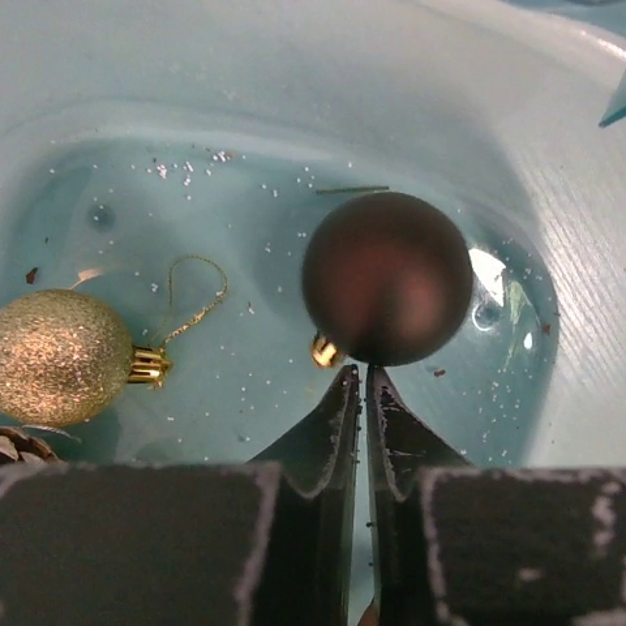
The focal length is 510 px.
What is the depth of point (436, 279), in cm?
13.6
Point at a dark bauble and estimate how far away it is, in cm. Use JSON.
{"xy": [387, 277], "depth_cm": 13.2}
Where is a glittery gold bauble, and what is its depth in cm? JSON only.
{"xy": [58, 355], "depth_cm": 13.1}
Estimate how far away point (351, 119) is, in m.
0.156
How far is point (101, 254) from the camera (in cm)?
15.8
